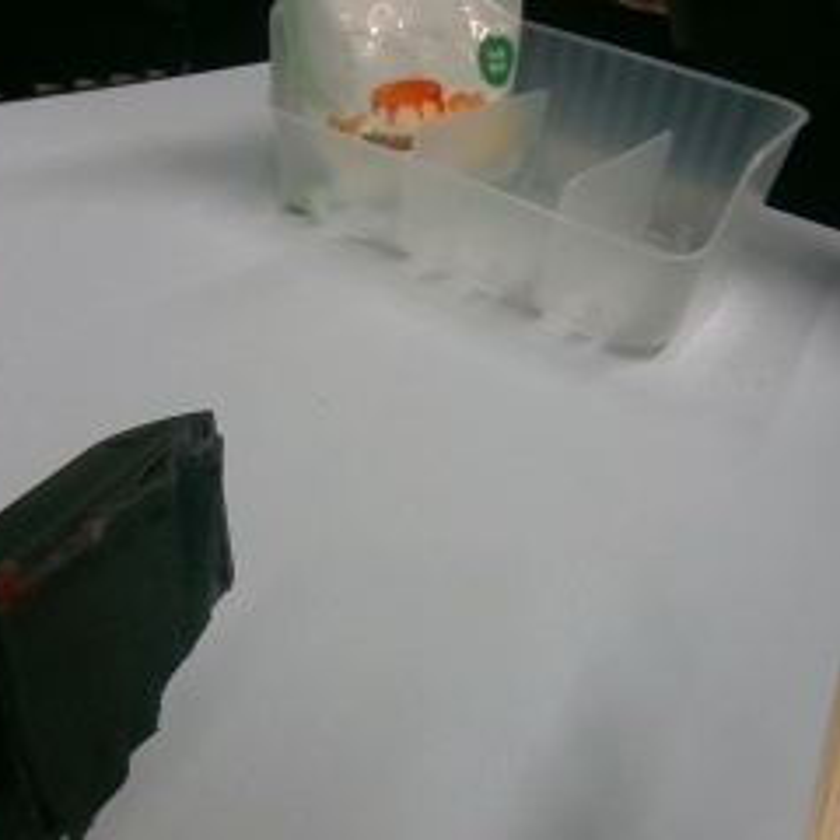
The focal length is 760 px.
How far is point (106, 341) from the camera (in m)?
0.28
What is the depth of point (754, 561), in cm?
24.4
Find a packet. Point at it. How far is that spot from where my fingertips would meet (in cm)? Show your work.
Where the fingertips would meet: pixel (586, 470), depth ~ 11.4 cm
Packet: pixel (400, 61), depth ~ 37.0 cm
Ahead = object depth - fingertip depth = 37.0 - 11.4 = 25.6 cm
Right of the fingertips ~ -6.9 cm
Down from the fingertips ~ -18.3 cm
Total distance = sqrt(ahead**2 + right**2 + down**2) = sqrt(25.6**2 + (-6.9)**2 + (-18.3)**2) = 32.2 cm
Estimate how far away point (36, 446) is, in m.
0.23
